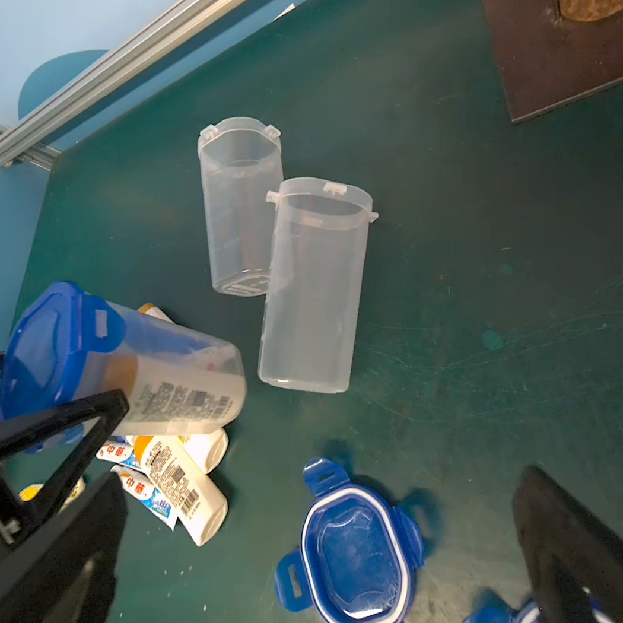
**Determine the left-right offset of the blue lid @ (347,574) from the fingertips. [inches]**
For the blue lid @ (347,574): 0.9 in right.

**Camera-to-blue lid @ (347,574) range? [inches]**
I'd say 10.9 in.

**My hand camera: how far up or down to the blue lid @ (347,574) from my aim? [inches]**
8.4 in down.

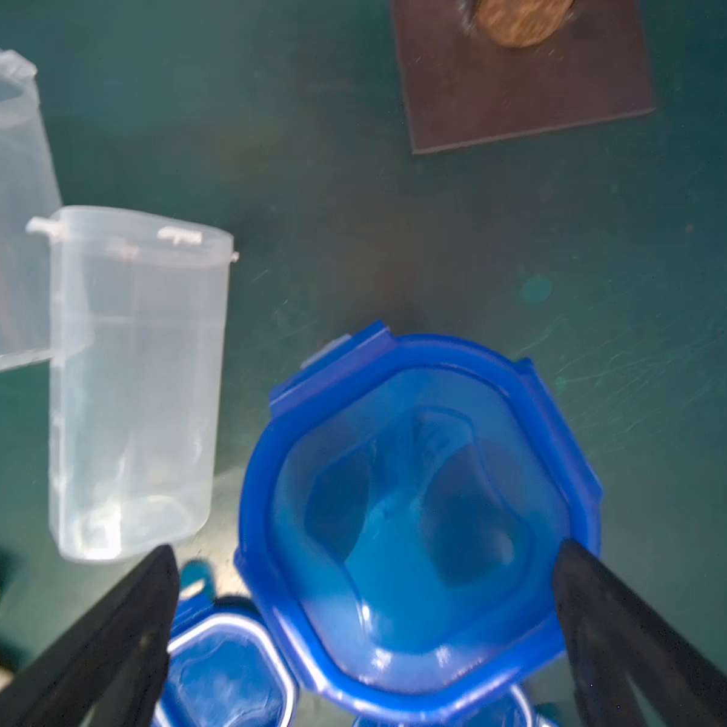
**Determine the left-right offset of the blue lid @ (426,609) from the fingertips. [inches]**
For the blue lid @ (426,609): 0.6 in right.

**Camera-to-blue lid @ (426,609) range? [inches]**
I'd say 3.9 in.

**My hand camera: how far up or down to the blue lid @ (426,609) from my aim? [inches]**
0.5 in down.

